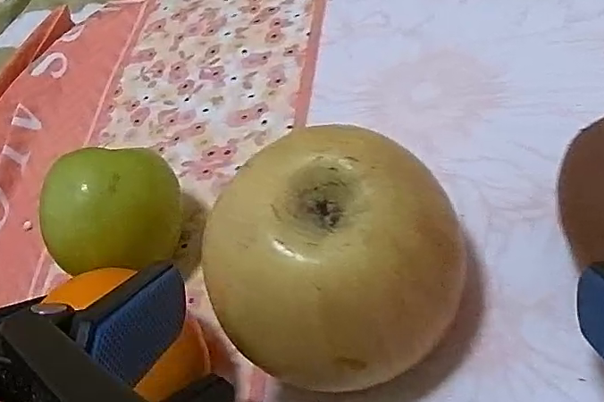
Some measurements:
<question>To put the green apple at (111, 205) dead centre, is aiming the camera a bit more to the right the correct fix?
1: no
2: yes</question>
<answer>1</answer>
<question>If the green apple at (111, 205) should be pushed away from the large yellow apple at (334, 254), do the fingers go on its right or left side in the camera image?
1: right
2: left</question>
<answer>1</answer>
